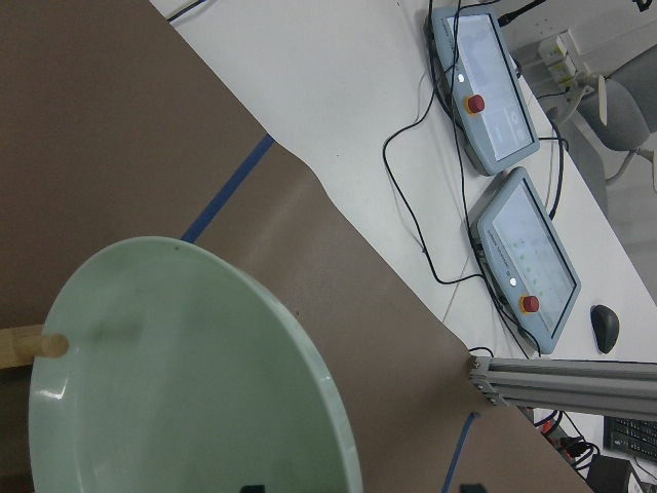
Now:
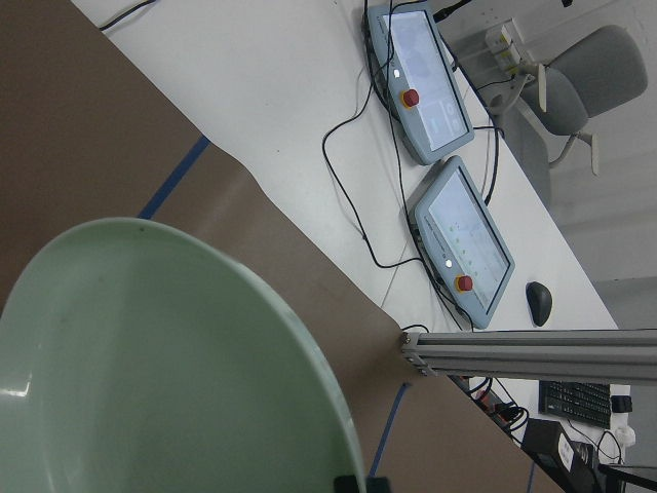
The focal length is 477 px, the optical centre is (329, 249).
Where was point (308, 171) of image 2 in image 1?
[368, 177]
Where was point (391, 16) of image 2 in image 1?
[457, 19]
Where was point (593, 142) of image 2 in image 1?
[654, 158]
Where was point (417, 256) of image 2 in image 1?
[478, 272]
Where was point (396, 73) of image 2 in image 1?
[460, 78]
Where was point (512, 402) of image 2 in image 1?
[580, 436]
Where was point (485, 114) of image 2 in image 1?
[548, 124]
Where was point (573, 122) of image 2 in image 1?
[633, 137]
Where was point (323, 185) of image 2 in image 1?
[383, 193]
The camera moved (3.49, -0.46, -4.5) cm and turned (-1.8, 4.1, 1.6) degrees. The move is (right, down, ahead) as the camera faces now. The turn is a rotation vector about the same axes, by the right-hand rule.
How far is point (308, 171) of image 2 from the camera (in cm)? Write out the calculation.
Match in image 1: (368, 177)
Lens distortion: small
Corrected for the turn = (368, 177) rotated by (1.8, -4.1, -1.6) degrees = (332, 161)
Parallax in x = 332 - 308 = 24 px
Pixels from centre = 332 - 329 = 3 px
Depth = (focal length · move right - pixels from centre · move ahead) / parallax = (477 · 3.49 - 3 · (-4.5)) / 24 = (1664.73 - (-13.5)) / 24 = 1678.23 / 24 = 69.9 cm
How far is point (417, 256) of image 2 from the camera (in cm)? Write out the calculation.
Match in image 1: (478, 272)
Lens distortion: small
Corrected for the turn = (478, 272) rotated by (1.8, -4.1, -1.6) degrees = (442, 253)
Parallax in x = 442 - 417 = 25 px
Pixels from centre = 442 - 329 = 113 px
Depth = (focal length · move right - pixels from centre · move ahead) / parallax = (477 · 3.49 - 113 · (-4.5)) / 25 = (1664.73 - (-508.5)) / 25 = 2173.23 / 25 = 86.9 cm
